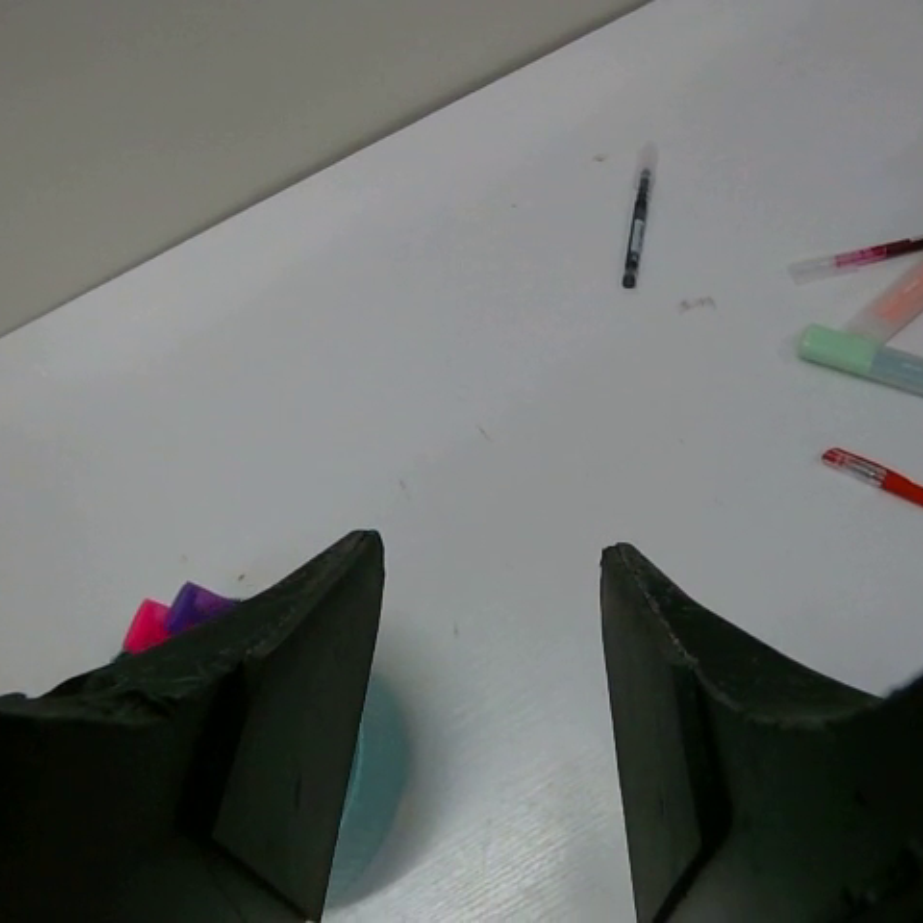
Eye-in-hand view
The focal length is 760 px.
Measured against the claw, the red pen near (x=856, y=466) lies right.
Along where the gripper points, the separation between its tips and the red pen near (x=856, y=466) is 207 mm.
